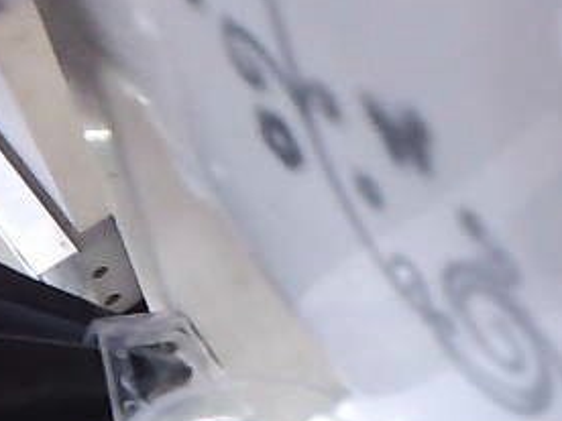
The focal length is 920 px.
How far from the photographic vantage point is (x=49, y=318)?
0.571ft

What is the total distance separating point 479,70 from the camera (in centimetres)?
5.2

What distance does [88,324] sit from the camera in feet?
0.58

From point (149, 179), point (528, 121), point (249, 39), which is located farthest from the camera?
point (149, 179)

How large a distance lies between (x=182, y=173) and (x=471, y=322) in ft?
0.18

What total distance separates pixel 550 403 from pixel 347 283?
27 millimetres

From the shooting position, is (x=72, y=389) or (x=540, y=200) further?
(x=72, y=389)

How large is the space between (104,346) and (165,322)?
0.058 ft

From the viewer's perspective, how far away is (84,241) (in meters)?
0.42

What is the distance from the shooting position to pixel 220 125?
0.09 metres

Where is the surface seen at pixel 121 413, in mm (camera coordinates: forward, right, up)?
(176, -31, -39)

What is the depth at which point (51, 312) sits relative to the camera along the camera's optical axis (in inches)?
6.88

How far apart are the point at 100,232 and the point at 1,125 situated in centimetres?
6.2

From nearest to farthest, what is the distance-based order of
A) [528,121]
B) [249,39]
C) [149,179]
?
[528,121], [249,39], [149,179]

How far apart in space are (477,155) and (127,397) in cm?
13.2

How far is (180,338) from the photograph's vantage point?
0.19 metres

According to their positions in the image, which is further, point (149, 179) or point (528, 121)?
point (149, 179)

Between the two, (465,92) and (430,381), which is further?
(430,381)

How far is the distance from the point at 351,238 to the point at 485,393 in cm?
1.8

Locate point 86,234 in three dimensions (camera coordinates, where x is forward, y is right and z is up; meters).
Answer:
(0.419, -0.087, -0.011)

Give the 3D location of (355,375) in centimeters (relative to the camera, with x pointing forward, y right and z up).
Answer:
(10.0, 0.8, -1.8)

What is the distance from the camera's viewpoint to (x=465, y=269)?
65mm

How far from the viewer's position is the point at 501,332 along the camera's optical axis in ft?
0.21
